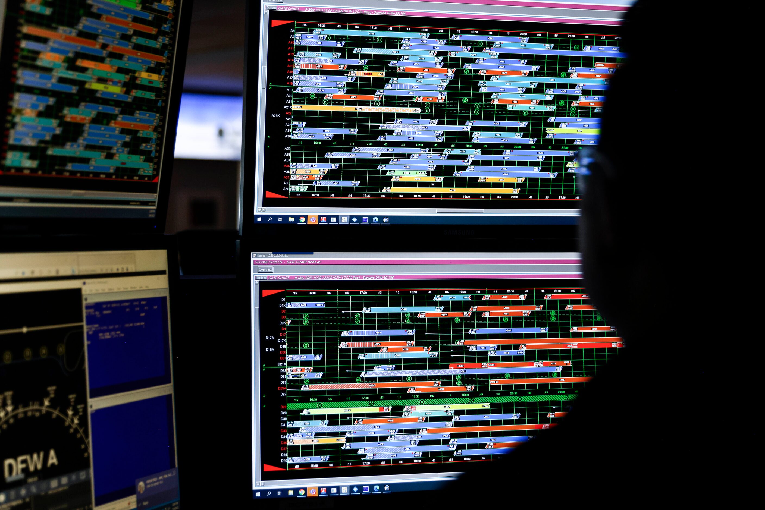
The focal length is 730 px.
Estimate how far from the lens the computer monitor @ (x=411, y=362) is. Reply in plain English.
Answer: The z-distance from the camera to the computer monitor @ (x=411, y=362) is 34.0 inches.
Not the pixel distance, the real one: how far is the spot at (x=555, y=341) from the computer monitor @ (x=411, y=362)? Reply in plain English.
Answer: Between the spot at (x=555, y=341) and the computer monitor @ (x=411, y=362), the distance is 7.1 inches.
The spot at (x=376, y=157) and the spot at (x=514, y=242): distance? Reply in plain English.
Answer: Going straight from the spot at (x=376, y=157) to the spot at (x=514, y=242) covers 7.7 inches.
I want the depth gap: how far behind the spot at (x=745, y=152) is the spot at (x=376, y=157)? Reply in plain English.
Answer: The spot at (x=376, y=157) sits deeper in the scene than the spot at (x=745, y=152), by 10.6 inches.
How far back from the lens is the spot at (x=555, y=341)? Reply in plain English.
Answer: Seen from the camera, the spot at (x=555, y=341) lies at a depth of 34.9 inches.
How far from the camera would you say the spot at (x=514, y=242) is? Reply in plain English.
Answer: In this image, the depth of the spot at (x=514, y=242) is roughly 34.8 inches.
